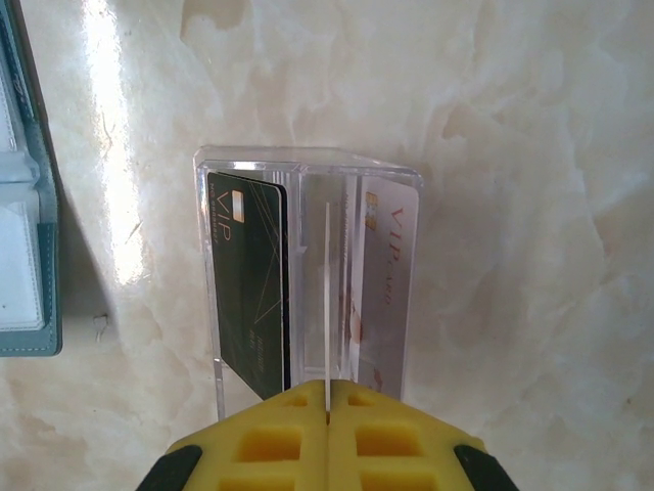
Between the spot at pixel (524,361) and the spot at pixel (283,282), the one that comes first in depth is the spot at pixel (283,282).
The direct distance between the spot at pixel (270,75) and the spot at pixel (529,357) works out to 6.8 inches.
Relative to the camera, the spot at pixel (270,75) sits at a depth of 6.3 inches.
